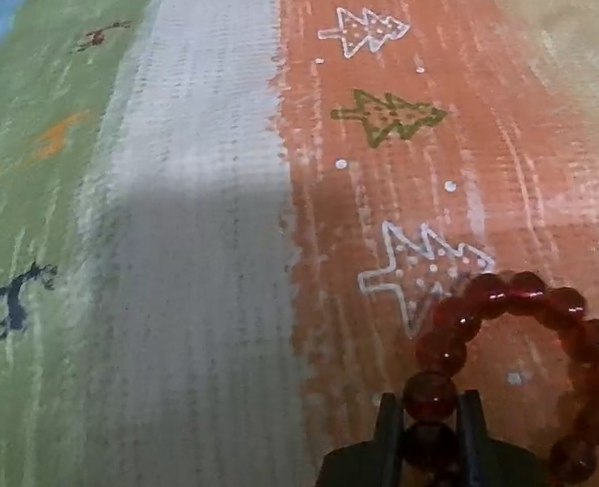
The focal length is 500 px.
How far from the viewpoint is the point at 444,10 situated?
8.86 inches

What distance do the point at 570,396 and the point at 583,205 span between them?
71 millimetres

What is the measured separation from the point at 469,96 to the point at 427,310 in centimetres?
9.8

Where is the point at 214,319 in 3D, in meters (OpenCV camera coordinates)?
(-0.026, 0.022, 0.147)

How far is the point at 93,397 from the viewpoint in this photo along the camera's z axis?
0.452ft

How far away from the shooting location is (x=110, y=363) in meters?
0.143

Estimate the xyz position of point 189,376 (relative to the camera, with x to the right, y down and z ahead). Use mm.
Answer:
(-33, 37, 138)

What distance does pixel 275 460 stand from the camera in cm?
12.3

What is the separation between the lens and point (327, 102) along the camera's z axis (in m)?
0.191

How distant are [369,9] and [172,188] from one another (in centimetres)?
13.3

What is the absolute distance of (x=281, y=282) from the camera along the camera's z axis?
5.94 inches

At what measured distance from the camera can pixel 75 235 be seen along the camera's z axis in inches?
6.72

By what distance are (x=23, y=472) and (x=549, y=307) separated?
0.169 m

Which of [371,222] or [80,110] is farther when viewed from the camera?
[80,110]

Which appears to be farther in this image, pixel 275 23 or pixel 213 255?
pixel 275 23

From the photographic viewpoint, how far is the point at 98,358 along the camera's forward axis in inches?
5.67

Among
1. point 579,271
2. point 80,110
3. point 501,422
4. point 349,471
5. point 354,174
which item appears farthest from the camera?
point 80,110

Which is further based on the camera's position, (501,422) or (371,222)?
(371,222)

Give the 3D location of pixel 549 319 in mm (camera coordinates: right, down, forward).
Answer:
(72, 22, 131)

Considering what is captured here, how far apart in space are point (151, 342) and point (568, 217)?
0.142 m

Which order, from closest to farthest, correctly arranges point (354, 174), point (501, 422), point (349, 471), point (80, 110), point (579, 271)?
point (349, 471)
point (501, 422)
point (579, 271)
point (354, 174)
point (80, 110)

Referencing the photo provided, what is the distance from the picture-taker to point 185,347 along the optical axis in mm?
143

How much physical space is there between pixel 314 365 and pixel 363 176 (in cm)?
6.8
